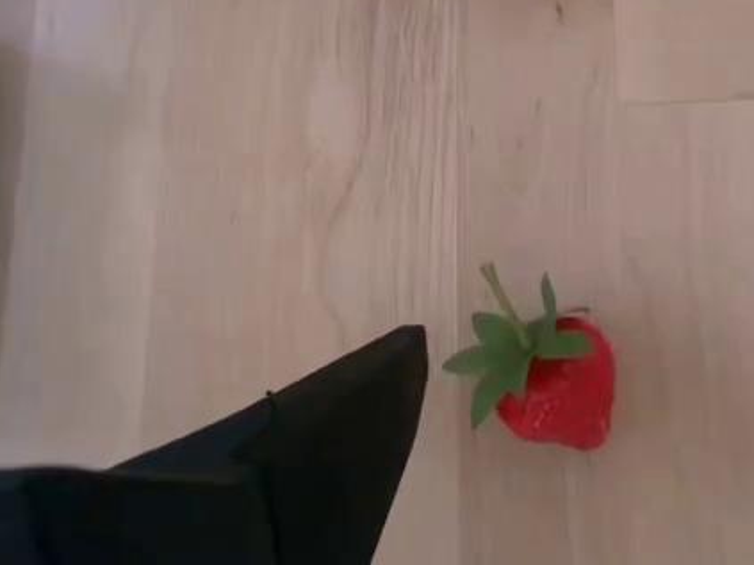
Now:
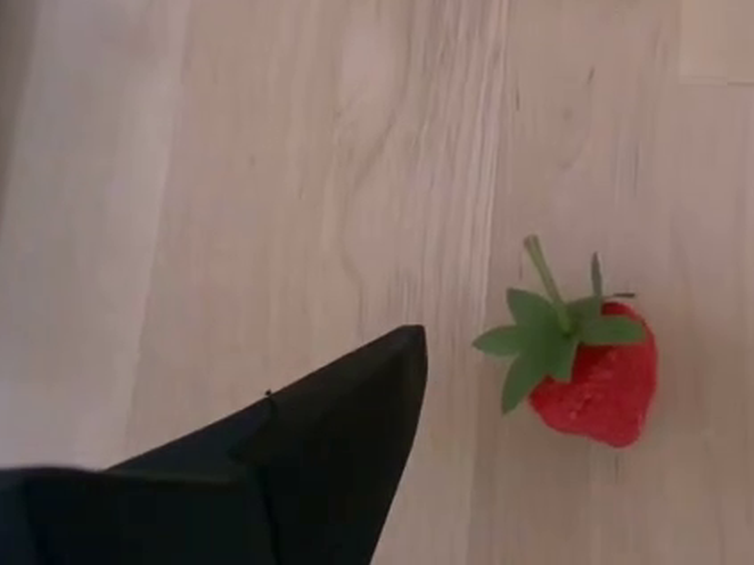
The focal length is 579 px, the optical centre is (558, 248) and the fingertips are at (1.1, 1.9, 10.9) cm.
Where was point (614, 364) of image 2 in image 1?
[569, 375]
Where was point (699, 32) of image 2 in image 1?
[636, 58]
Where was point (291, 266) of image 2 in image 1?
[276, 308]
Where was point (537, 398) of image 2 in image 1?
[504, 411]
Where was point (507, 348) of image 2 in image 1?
[473, 367]
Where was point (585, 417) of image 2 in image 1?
[551, 426]
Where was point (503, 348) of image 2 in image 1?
[470, 367]
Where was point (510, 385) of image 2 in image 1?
[477, 401]
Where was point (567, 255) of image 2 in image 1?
[527, 273]
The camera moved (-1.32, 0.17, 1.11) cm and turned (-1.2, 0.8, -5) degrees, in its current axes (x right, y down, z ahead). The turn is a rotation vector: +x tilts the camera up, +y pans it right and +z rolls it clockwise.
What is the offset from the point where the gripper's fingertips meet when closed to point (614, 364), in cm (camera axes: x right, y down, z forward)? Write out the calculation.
Match in image 1: (569, 375)
Lens distortion: small
With the camera's turn undone = (569, 375) rotated by (1.2, -0.8, 5) degrees = (550, 362)
Disparity in x = 550 - 614 = -64 px
Pixels from centre = 550 - 558 = -8 px
Depth = (focal length × move right - pixels from centre × move ahead) / disparity = (579 × (-1.32) - (-8) × 1.11) / (-64) = (-764.28 - (-8.88)) / (-64) = -755.4 / (-64) = 11.8 cm
Right of the camera = (x - centre x) × depth / focal length = (614 - 558) × 11.8 / 579 = 1.1 cm
Down from the camera = (y - centre y) × depth / focal length = (364 - 248) × 11.8 / 579 = 2.4 cm
From the fingertips = (right, down, depth) - fingertips = (1.1, 2.4, 11.8) - (1.1, 1.9, 10.9) = (0.0, 0.5, 0.9) cm
Between the fingers? maybe
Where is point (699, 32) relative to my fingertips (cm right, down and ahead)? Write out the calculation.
Match in image 1: (636, 58)
Lens distortion: small
With the camera's turn undone = (636, 58) rotated by (1.2, -0.8, 5) degrees = (645, 52)
Disparity in x = 645 - 699 = -54 px
Pixels from centre = 645 - 558 = 87 px
Depth = (focal length × move right - pixels from centre × move ahead) / disparity = (579 × (-1.32) - 87 × 1.11) / (-54) = (-764.28 - 96.57) / (-54) = -860.85 / (-54) = 15.9 cm
Right of the camera = (x - centre x) × depth / focal length = (699 - 558) × 15.9 / 579 = 3.9 cm
Down from the camera = (y - centre y) × depth / focal length = (32 - 248) × 15.9 / 579 = -5.9 cm
From the fingertips = (right, down, depth) - fingertips = (3.9, -5.9, 15.9) - (1.1, 1.9, 10.9) = (2.8, -7.8, 5.0) cm
Between the fingers? no
